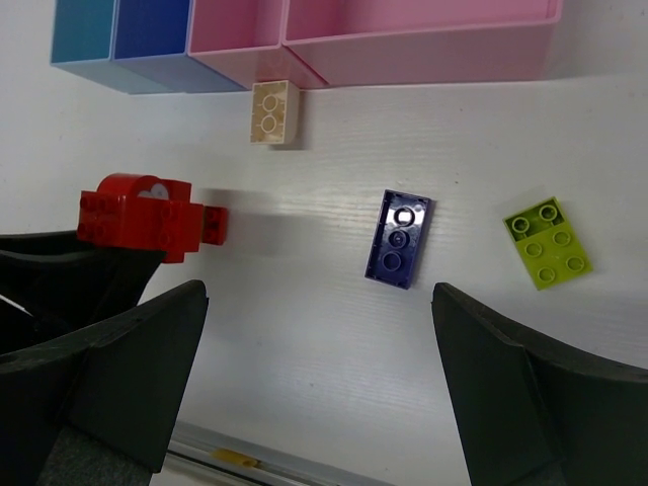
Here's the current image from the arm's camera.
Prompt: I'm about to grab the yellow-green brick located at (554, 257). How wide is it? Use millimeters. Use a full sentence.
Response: Width-wise, the yellow-green brick located at (554, 257) comes in at 31 millimeters.

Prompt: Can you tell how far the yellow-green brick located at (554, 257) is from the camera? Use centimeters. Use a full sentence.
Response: Along the camera's viewing axis, the yellow-green brick located at (554, 257) is 22.9 centimeters out.

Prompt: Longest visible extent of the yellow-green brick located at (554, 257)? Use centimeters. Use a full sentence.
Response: The estimated length of the yellow-green brick located at (554, 257) is 4.7 centimeters.

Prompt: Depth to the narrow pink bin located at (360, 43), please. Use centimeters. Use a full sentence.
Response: The distance from the camera to the narrow pink bin located at (360, 43) is 22.7 centimeters.

